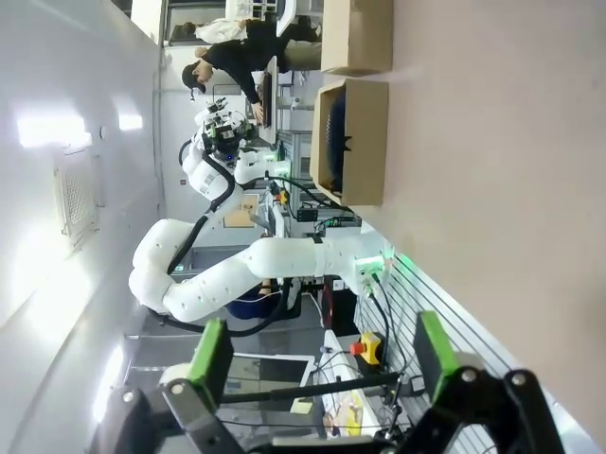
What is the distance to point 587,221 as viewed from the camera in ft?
0.738

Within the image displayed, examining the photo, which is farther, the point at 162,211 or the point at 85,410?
the point at 162,211

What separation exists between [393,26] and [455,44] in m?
0.204

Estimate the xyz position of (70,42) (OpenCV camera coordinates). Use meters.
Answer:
(-2.047, -1.684, 2.157)

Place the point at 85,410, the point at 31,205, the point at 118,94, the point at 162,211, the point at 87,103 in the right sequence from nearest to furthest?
the point at 31,205
the point at 85,410
the point at 87,103
the point at 118,94
the point at 162,211

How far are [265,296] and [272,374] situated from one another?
1962 millimetres

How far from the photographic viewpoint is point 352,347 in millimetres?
974

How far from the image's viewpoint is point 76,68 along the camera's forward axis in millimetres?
2368

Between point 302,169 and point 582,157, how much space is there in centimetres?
224.1

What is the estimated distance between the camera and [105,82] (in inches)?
121.24

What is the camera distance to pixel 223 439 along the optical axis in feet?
0.274

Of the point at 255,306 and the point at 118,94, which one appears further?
the point at 118,94

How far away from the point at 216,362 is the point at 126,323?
433.8cm

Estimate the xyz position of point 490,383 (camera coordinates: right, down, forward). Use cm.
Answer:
(6.1, 4.9, 9.2)

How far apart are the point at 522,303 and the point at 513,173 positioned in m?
0.140

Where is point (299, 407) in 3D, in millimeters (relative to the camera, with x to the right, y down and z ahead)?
(-16, 722, 1295)

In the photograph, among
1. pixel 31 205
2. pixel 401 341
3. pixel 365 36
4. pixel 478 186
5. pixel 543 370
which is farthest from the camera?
pixel 31 205

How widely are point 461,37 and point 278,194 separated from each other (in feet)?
7.663

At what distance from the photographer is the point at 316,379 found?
120.7 centimetres

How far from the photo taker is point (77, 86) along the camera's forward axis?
244.7 centimetres

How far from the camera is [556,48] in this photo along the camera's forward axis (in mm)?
227

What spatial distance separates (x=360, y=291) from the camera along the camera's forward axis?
0.968 meters

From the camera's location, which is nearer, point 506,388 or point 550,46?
point 506,388
